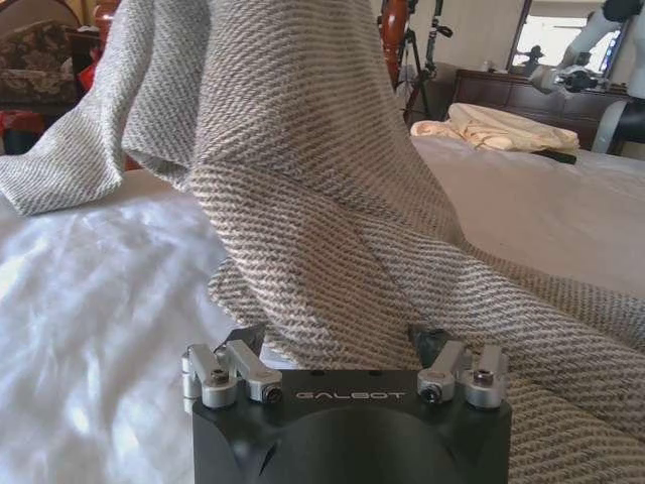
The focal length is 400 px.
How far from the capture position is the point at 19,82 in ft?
9.341

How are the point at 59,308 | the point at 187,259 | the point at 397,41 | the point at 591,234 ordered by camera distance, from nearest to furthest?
the point at 59,308 < the point at 187,259 < the point at 591,234 < the point at 397,41

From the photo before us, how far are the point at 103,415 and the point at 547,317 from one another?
246 mm

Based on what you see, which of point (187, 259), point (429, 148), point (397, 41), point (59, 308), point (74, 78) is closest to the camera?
point (59, 308)

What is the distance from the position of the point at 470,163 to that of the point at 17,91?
3.324m

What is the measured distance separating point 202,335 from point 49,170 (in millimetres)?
270

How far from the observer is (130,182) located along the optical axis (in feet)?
1.642

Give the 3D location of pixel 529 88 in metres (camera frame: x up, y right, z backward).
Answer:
(1.073, 1.452, -2.687)

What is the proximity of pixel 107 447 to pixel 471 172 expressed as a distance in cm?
77.2

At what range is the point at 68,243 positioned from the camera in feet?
1.109

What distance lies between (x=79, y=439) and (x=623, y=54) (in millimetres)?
3600

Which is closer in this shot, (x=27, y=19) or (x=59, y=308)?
(x=59, y=308)

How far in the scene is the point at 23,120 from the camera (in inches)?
97.12

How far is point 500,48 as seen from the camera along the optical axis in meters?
3.078

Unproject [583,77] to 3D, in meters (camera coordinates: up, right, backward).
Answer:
(0.536, 0.849, -1.253)

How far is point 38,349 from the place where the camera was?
236 millimetres

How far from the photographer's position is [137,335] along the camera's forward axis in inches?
10.20

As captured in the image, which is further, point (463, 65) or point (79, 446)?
point (463, 65)

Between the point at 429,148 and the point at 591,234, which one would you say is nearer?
the point at 591,234

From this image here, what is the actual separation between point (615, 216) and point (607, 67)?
287.8 centimetres

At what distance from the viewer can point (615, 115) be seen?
1.498 m

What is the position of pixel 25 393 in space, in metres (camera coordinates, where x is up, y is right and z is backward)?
(-0.081, -0.158, -0.212)

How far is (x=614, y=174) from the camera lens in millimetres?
1061
